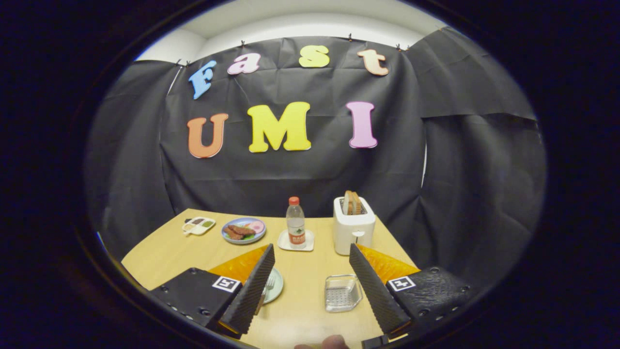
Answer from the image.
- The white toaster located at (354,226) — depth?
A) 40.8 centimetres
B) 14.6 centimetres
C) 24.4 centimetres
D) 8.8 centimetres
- A
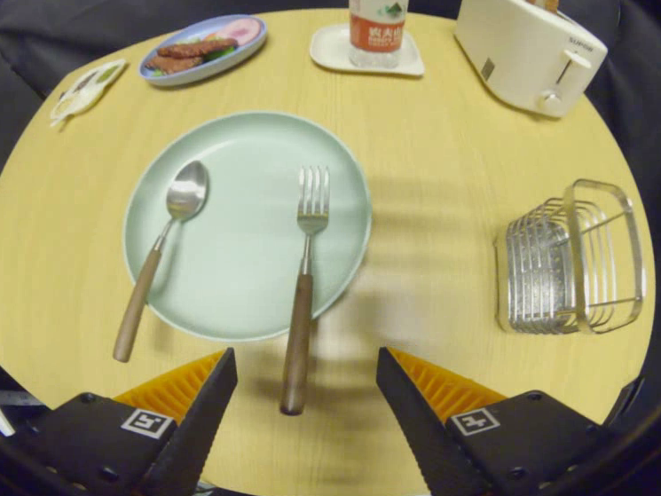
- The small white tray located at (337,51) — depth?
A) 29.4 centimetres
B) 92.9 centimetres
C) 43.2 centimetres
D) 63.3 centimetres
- A
